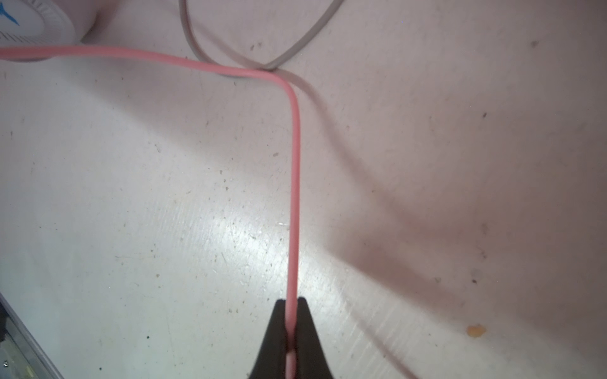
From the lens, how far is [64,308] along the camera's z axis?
24.9cm

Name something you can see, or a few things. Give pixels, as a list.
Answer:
- grey cable (295, 49)
- pink cable (295, 164)

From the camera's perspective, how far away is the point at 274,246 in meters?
0.14

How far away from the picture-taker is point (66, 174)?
0.724 feet

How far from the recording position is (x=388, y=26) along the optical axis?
0.10 m

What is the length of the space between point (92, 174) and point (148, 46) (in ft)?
0.42

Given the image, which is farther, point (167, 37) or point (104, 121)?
point (104, 121)

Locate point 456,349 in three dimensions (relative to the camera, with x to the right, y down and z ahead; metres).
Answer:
(0.082, 0.075, 0.105)

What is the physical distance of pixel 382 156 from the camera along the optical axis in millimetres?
110

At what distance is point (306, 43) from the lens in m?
0.12

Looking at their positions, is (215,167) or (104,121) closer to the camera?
(215,167)

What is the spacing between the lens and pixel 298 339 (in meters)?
0.07

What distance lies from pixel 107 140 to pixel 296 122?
0.18 m

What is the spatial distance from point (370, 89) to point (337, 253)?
8.6cm

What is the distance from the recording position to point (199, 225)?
0.524 ft

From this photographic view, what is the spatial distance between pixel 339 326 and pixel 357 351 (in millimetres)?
16

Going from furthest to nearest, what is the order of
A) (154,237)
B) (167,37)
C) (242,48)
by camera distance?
(154,237), (167,37), (242,48)

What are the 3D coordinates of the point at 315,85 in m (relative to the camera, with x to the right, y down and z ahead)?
(0.014, -0.054, 0.119)
